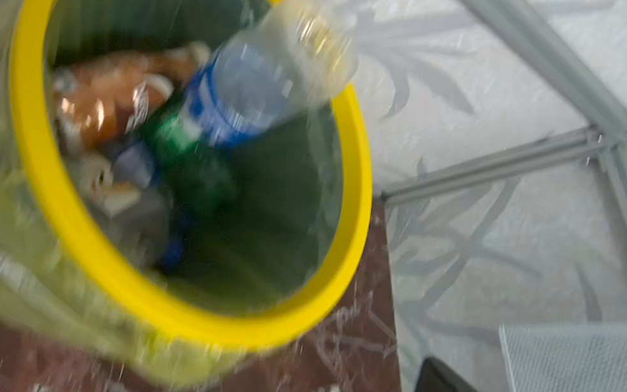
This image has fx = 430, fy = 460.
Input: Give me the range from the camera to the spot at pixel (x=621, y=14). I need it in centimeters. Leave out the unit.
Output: 54.2
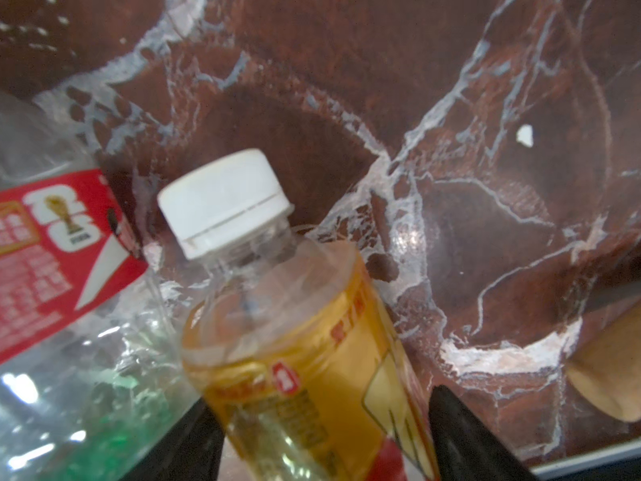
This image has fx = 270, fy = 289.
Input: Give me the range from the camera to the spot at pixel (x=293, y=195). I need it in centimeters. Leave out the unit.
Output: 10.0
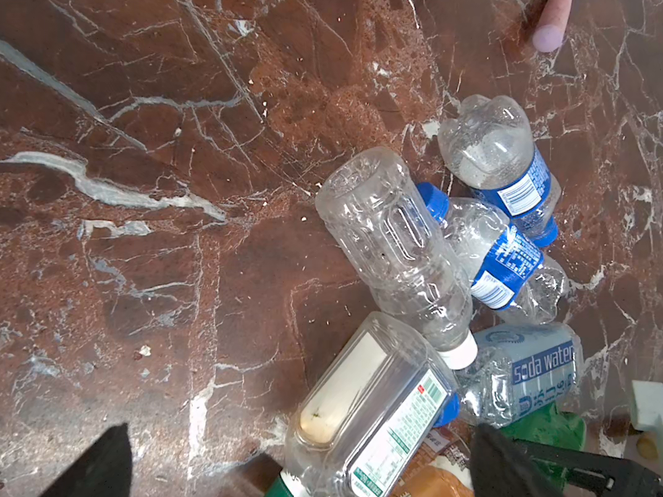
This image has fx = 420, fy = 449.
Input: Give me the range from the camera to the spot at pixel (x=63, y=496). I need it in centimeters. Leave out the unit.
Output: 7.2
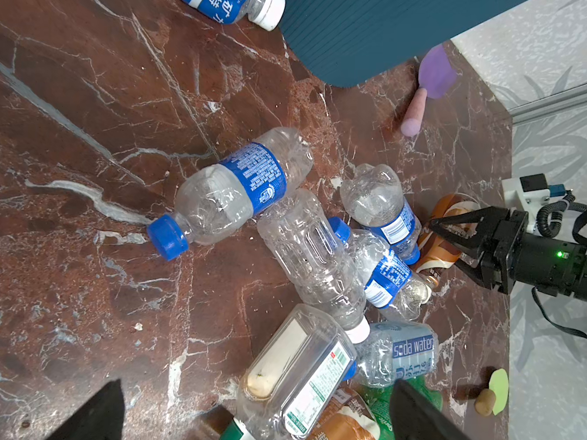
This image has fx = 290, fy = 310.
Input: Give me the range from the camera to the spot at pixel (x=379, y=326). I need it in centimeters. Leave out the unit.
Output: 34.4
